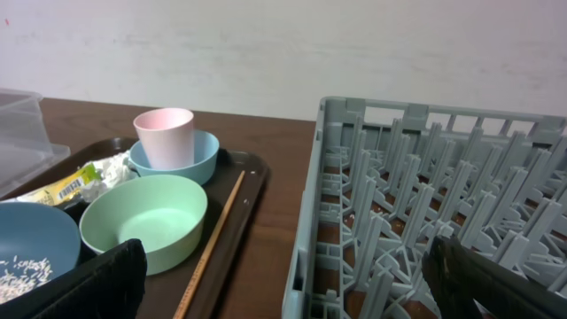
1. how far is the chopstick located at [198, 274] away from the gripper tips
8.3 inches.
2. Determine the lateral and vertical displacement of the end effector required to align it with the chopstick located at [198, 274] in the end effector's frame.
Left by 3.2 inches and down by 5.6 inches.
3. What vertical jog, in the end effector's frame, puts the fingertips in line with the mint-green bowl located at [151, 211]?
Down by 5.0 inches.
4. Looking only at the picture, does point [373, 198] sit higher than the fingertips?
Yes.
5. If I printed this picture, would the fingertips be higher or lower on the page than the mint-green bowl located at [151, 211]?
Lower.
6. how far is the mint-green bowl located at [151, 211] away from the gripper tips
11.4 inches.
